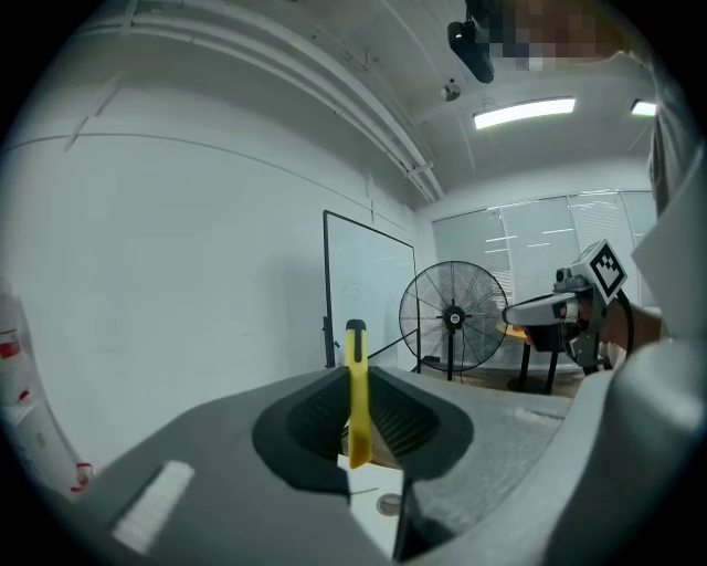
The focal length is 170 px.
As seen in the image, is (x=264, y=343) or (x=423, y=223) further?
(x=423, y=223)

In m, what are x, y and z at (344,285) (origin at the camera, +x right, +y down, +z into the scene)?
(-0.064, 0.007, 0.906)

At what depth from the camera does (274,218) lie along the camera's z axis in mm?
934

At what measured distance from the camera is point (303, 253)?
1074 millimetres

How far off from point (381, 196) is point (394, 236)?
1.747 feet

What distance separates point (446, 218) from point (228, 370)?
3020 millimetres

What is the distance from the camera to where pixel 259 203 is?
86.0cm

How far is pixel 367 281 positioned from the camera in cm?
106.0

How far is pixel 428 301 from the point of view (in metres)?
1.149

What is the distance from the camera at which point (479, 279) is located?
3.078ft

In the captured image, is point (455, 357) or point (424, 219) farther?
point (424, 219)

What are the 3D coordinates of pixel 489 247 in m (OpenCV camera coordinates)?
(1.864, -0.522, 1.924)

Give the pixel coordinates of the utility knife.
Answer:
[356,388]

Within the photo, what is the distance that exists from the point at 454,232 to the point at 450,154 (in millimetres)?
1423

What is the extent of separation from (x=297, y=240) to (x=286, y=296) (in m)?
0.379

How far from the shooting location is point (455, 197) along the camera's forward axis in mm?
2201

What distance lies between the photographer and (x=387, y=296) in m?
1.216

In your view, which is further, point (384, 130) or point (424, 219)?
point (424, 219)
